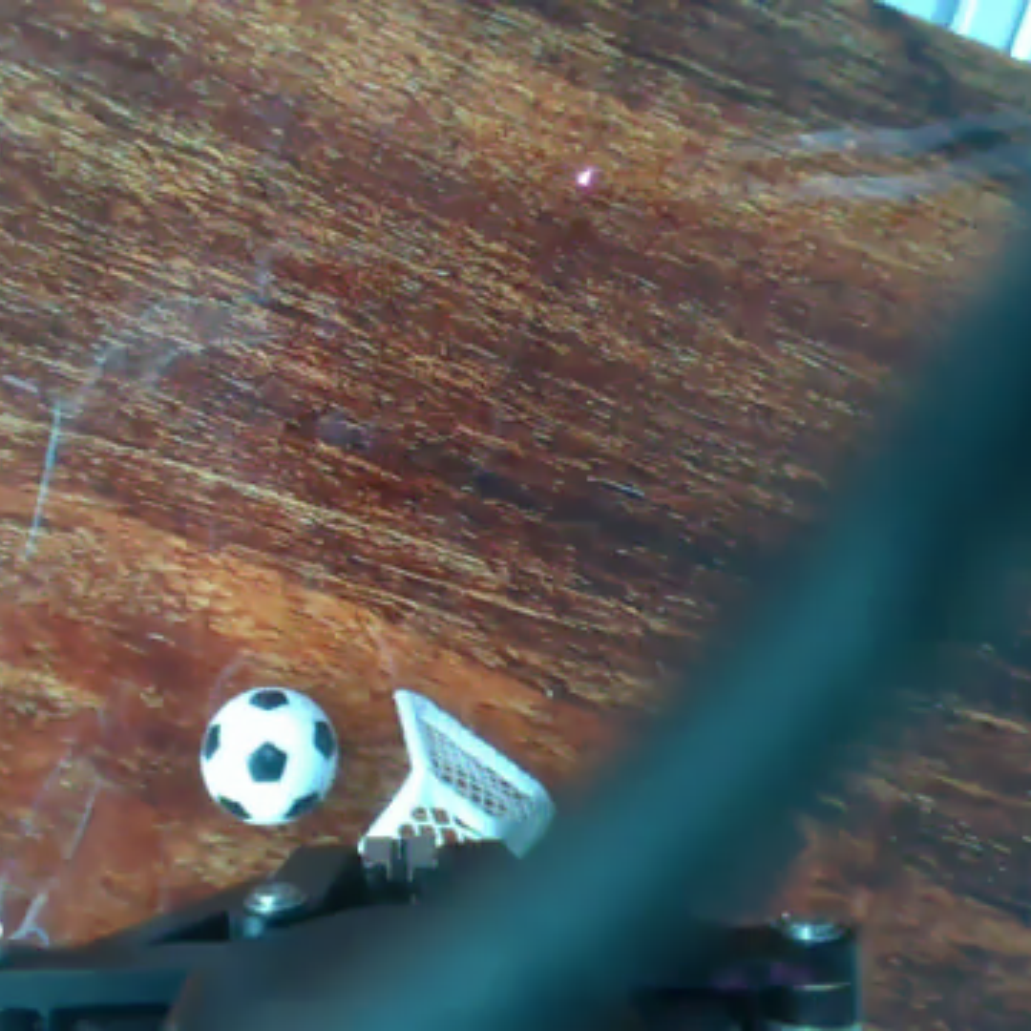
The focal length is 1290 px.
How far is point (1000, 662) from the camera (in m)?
0.382
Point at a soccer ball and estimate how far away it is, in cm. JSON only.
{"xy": [273, 743], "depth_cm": 33.1}
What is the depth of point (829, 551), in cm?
37.2
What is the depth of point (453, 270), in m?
0.347
